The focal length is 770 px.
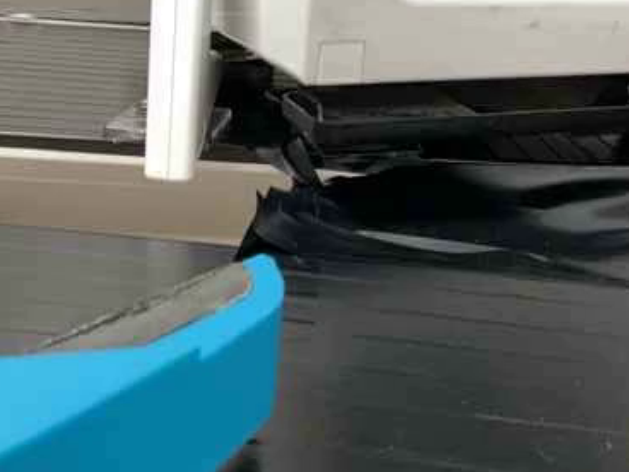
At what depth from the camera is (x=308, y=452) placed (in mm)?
187

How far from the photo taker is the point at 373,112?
1.021ft

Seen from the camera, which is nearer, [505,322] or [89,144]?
[505,322]

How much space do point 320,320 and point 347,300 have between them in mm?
16

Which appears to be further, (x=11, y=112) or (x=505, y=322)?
(x=11, y=112)

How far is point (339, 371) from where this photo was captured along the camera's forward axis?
0.705 ft

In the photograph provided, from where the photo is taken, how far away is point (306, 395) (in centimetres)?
20.5

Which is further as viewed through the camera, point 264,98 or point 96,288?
point 264,98

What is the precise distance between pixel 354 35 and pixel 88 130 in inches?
5.50

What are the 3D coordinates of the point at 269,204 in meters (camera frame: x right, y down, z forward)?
(-0.018, -0.013, 0.311)

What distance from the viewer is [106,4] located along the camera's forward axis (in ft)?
1.96

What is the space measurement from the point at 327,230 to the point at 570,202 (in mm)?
112

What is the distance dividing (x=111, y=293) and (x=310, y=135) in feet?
0.35

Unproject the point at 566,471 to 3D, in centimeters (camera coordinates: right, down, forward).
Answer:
(5.9, 5.4, 19.0)

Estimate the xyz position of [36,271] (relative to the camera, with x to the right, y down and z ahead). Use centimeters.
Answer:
(-8.8, 1.1, 24.2)

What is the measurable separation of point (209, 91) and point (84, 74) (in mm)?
129

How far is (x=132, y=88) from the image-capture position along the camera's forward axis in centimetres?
40.9

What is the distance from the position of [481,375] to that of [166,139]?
0.471ft

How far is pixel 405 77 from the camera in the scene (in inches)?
11.58

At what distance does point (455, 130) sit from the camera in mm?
325

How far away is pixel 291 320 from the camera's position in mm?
235
